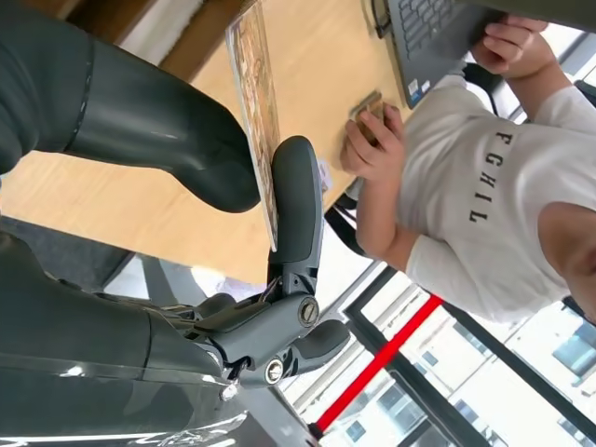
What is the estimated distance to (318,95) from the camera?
502mm

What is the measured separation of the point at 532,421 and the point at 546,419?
0.323 ft

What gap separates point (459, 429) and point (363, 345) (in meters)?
0.989

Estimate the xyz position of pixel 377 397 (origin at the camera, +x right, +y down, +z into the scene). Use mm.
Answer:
(740, 1625, 3760)

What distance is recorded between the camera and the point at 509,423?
128.91 inches

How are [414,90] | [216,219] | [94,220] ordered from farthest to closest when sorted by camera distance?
[414,90], [216,219], [94,220]

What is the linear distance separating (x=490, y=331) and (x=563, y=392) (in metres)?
0.654

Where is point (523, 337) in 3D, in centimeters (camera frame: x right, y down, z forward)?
(193.2, 98.0, 350.9)

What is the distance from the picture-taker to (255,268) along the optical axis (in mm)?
663

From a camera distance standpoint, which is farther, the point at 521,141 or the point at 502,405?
the point at 502,405

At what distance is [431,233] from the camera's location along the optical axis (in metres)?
0.867

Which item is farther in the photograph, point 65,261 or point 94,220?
point 65,261

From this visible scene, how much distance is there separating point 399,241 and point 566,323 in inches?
131.51

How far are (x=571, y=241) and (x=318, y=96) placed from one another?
0.515 meters

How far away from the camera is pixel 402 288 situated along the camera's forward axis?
4.146 m

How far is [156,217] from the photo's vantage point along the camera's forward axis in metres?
0.448

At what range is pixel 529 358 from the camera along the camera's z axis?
3.430 metres

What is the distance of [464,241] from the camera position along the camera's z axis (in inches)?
31.86

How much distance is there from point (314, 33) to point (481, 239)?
0.549 m

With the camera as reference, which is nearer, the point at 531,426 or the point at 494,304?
the point at 494,304

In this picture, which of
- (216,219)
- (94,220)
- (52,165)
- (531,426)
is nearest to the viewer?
(52,165)

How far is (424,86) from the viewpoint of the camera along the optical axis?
2.073 ft

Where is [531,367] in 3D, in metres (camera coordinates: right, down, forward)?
(1.876, 1.161, 3.294)
